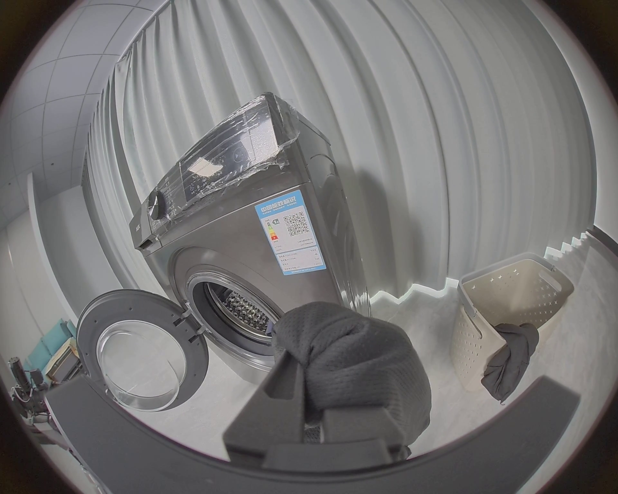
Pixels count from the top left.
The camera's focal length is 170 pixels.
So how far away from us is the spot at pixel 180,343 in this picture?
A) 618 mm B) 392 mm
B
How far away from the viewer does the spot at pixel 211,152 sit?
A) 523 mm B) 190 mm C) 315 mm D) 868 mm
B
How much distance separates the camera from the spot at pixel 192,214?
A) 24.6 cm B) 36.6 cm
A
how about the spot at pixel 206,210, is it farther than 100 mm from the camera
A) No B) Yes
B
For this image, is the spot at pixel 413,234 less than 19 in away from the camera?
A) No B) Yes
A
